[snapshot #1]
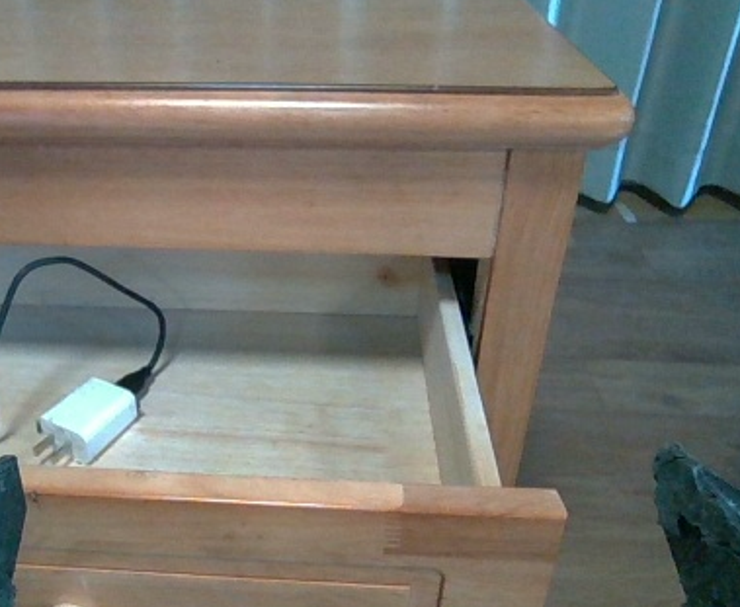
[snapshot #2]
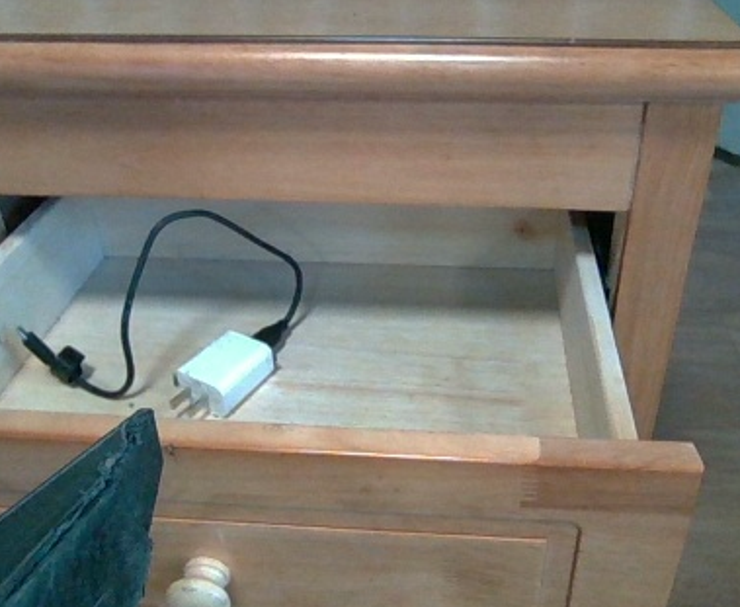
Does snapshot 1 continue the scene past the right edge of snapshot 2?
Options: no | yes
yes
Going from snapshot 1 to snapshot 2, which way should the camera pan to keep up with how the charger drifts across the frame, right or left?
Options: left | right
right
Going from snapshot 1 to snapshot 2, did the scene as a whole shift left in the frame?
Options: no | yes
no
